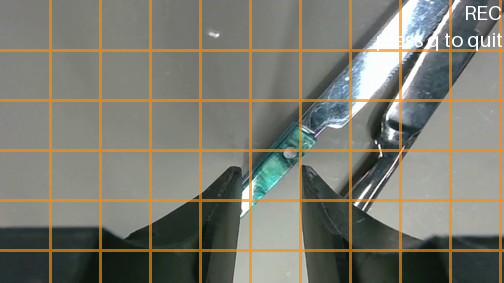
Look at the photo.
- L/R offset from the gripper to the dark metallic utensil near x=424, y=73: 6 cm right
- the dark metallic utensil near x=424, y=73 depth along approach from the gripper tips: 2 cm
